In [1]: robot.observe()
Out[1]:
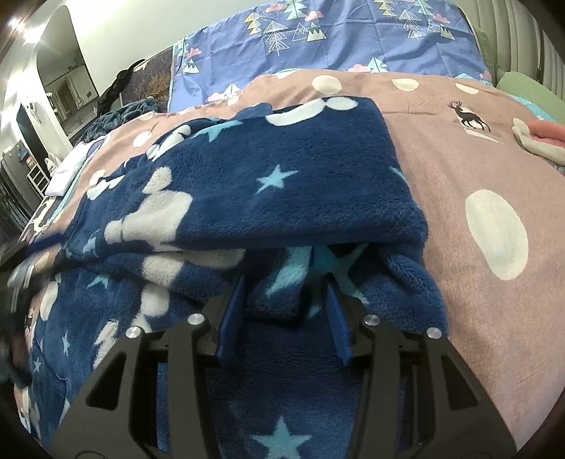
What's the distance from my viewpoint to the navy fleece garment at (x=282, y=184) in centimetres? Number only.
12.3
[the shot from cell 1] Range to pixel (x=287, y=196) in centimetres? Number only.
11.6
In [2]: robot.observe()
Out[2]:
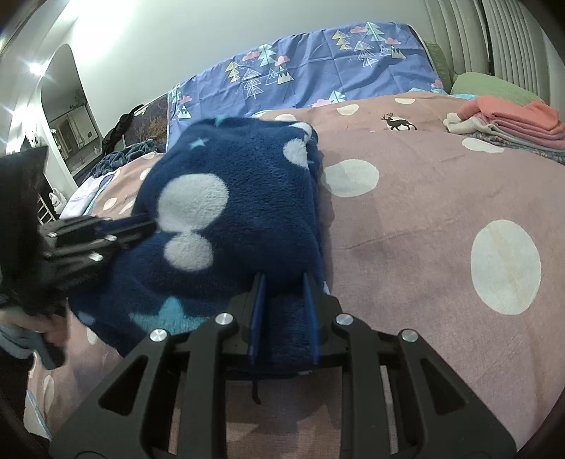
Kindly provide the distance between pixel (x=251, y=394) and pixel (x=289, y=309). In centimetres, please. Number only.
6.5
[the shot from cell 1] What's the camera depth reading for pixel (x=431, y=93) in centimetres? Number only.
34.1
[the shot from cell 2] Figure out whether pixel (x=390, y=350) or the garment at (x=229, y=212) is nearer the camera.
pixel (x=390, y=350)
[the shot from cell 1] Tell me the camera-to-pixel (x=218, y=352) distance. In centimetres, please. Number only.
6.3
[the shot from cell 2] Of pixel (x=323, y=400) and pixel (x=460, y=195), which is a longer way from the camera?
pixel (x=460, y=195)
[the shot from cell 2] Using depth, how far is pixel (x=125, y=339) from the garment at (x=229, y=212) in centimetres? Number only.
10.6
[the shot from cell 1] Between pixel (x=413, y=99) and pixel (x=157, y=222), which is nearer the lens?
pixel (x=157, y=222)
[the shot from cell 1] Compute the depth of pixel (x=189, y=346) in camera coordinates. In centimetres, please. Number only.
6.1
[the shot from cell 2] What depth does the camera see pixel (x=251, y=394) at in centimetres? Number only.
10.4
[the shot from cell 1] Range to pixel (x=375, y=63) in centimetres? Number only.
60.1
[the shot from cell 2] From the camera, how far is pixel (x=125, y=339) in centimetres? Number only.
8.9
